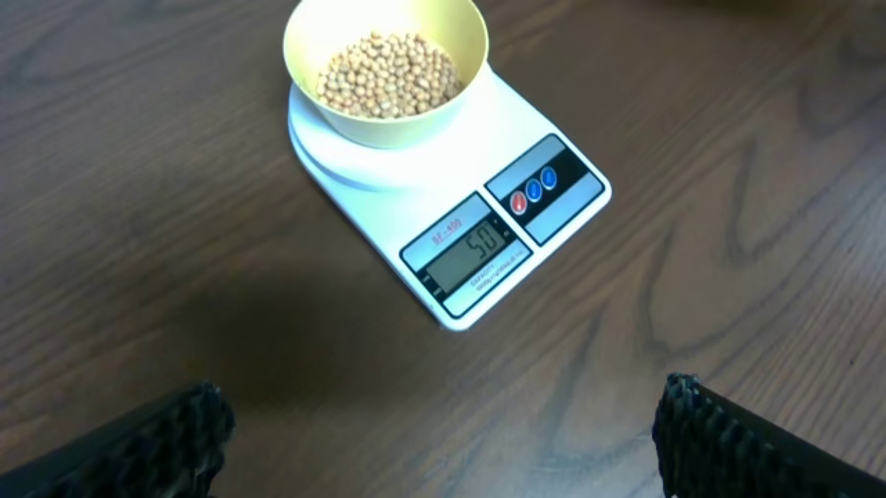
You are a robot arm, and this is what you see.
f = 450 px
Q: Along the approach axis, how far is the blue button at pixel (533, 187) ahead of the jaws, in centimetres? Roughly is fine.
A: 22 cm
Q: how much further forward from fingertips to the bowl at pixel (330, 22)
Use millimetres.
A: 245 mm
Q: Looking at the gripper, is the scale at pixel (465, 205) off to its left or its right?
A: right
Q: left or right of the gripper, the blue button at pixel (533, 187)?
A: right
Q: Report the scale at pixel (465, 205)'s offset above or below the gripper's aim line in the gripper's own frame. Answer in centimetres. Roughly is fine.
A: 3 cm down
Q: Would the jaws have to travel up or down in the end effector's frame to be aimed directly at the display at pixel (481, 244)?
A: down
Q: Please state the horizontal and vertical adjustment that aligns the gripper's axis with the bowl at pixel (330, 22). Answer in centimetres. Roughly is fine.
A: 7 cm left and 8 cm up
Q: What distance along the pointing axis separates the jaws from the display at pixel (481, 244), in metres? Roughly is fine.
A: 0.18 m
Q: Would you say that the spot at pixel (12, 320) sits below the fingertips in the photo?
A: no
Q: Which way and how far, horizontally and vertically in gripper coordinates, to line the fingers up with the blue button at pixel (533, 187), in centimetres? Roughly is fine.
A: 6 cm right and 2 cm down
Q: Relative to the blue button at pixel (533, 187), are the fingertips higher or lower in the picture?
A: lower
